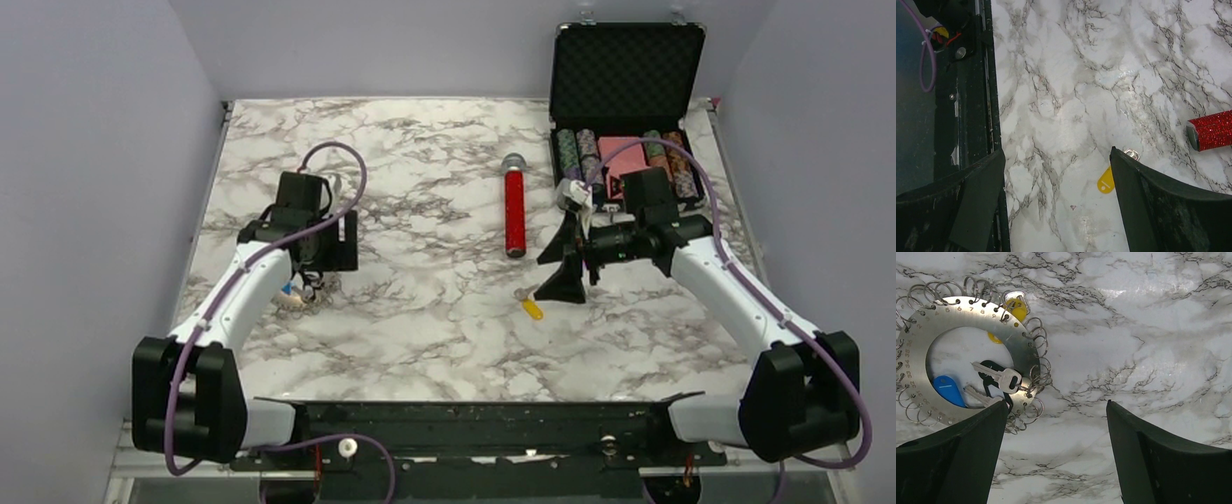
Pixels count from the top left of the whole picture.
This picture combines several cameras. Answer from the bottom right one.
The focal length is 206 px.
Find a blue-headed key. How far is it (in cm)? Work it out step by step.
Location: (947, 390)
Opposite edges: (936, 378), (966, 407)
Size in the image = sqrt((966 - 936)**2 + (407 - 378)**2) = 42 px
Real size ~ 4.1 cm
Depth = focal length * real size / size in the image = 206 * 4.1 / 42 = 20.1 cm
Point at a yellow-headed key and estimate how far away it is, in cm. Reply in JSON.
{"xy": [1014, 309], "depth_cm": 19.7}
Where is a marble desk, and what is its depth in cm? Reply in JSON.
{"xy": [1132, 331], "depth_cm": 21.8}
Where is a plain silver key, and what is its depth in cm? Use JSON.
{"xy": [1001, 377], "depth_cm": 21.2}
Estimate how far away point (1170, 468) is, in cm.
6.1
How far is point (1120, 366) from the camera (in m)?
0.229
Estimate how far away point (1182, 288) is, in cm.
20.9
